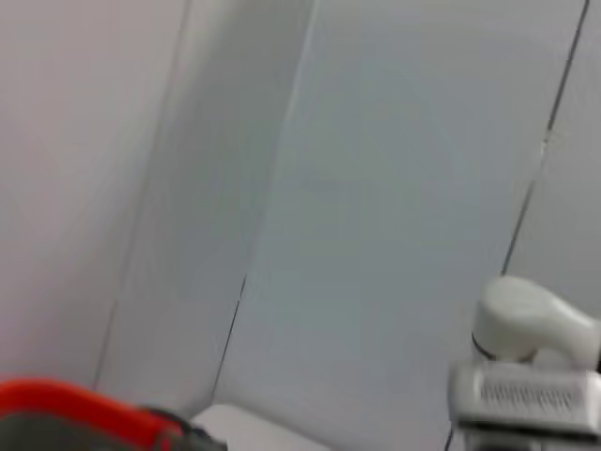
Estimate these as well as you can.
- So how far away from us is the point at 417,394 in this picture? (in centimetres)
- Approx. 86.7 cm.
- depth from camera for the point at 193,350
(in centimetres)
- Approx. 82.7 cm.
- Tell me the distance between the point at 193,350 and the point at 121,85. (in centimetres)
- Approx. 44.0 cm.
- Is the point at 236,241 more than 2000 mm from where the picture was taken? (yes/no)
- No.
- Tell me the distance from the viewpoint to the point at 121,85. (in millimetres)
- Approx. 507 mm.
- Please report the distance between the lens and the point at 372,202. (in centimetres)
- Approx. 88.8 cm.
